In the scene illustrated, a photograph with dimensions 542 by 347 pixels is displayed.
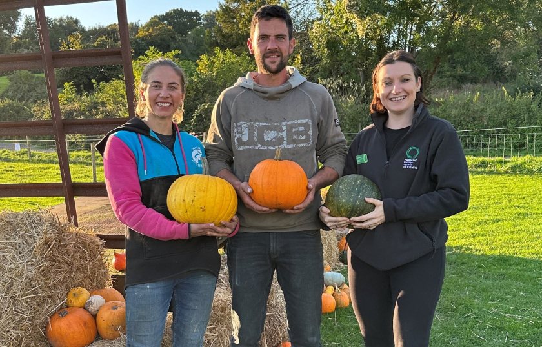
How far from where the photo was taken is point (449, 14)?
2052 centimetres

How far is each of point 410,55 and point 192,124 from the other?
15258 mm

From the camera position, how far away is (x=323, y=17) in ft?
70.7

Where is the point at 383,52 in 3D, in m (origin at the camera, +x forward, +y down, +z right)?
(20.73, -5.94, 5.53)

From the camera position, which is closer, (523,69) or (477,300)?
(477,300)

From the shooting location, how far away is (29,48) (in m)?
13.6

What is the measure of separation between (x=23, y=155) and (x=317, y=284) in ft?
45.4

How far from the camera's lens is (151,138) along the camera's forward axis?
2.32 metres

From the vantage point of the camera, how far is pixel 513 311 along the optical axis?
438cm

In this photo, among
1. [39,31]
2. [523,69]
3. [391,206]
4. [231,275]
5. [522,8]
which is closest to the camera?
[391,206]

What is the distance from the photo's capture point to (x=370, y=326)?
243 centimetres

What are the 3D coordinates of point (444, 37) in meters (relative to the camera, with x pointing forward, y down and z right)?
(20.22, -6.54, 8.30)

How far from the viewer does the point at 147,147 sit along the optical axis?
229 centimetres

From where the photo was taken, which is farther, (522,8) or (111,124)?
(522,8)

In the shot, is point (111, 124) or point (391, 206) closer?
point (391, 206)

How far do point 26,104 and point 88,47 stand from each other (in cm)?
896

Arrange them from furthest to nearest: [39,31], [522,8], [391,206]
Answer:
[522,8], [39,31], [391,206]

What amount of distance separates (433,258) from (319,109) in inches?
43.8

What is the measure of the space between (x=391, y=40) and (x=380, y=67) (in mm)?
19567

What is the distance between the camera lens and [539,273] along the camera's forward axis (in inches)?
211

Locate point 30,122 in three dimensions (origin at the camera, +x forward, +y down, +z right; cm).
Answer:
(359, -43, -205)

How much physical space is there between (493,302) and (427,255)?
3.00m

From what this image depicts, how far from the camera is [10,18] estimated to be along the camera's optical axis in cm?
1432
